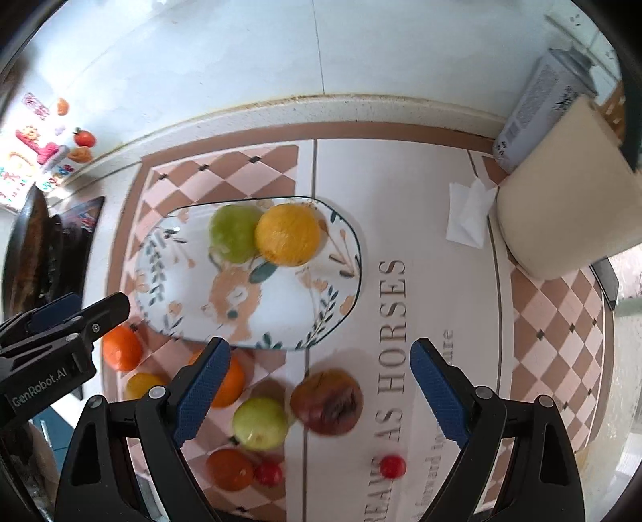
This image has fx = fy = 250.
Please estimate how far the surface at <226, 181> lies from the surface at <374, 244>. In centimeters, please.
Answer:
21.3 cm
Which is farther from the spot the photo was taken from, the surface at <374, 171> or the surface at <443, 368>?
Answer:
the surface at <374, 171>
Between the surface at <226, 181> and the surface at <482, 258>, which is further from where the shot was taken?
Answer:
the surface at <226, 181>
